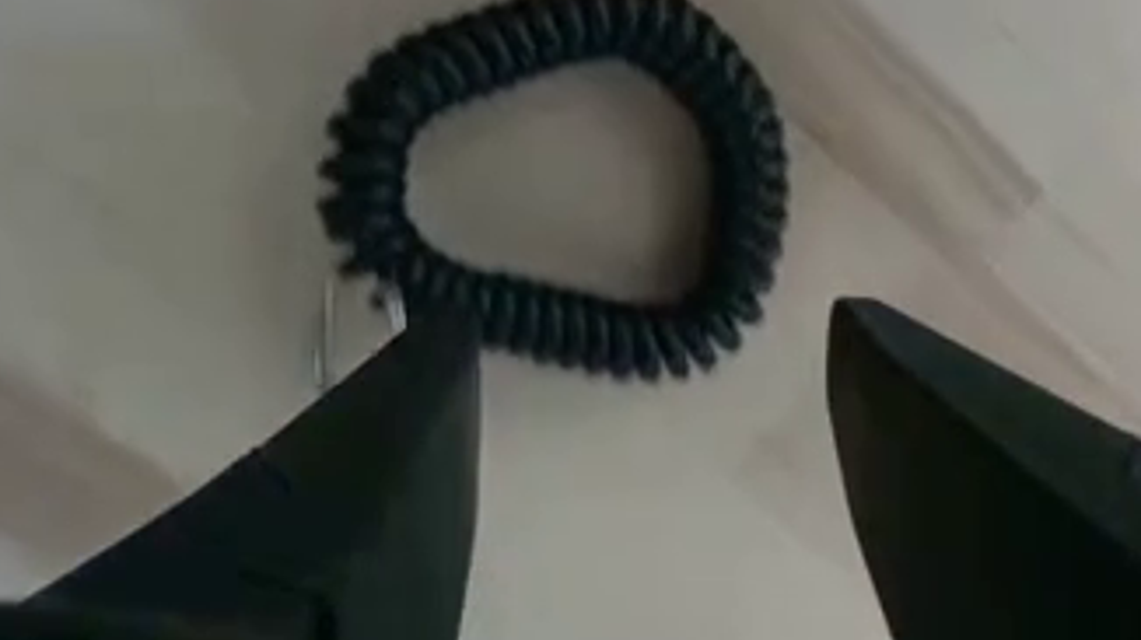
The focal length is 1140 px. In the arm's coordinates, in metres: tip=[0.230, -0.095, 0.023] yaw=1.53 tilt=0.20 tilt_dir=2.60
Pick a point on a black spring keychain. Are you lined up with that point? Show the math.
Black spring keychain: at (558, 211)
Going straight down, the gripper lands at: (617, 246)
Error right in the image ~ -0.008 m
Error up in the image ~ 0.006 m
Image right, in the arm's axes = (cos(yaw), sin(yaw)) = (cos(1.53), sin(1.53)) = (0.041, 0.999)
Image up, in the arm's axes = (-sin(yaw), cos(yaw)) = (-0.999, 0.041)
Move = error right * image right + error up * image up = -0.008 * (0.041, 0.999) + 0.006 * (-0.999, 0.041) = (-0.006, -0.008) m
Goal = tip + move = (0.230, -0.095) + (-0.006, -0.008) = (0.224, -0.103) m
Length of the move = sqrt((-0.006)**2 + (-0.008)**2) = 0.010 m
Lined up (within 0.02 m)? 0.010 < 0.02, so yes
